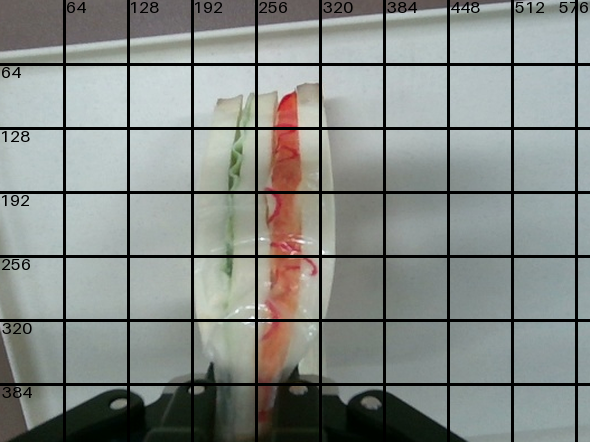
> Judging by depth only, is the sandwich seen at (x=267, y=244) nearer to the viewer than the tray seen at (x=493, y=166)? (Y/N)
Y
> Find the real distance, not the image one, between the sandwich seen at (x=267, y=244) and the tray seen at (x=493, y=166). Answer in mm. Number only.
154
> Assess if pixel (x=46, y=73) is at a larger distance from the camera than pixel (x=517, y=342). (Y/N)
N
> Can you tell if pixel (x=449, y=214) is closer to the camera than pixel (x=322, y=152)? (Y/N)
N
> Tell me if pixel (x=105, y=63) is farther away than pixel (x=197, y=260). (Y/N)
Y
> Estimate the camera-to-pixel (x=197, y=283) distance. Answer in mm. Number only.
138
